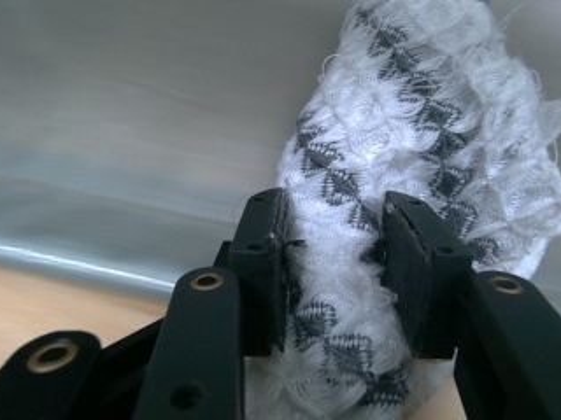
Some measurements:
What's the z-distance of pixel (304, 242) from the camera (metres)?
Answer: 0.090 m
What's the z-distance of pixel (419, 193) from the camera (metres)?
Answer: 0.096 m
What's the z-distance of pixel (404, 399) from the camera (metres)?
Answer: 0.077 m
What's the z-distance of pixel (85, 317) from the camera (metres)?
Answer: 0.106 m
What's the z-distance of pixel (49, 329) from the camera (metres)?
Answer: 0.104 m
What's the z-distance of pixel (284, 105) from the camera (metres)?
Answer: 0.158 m
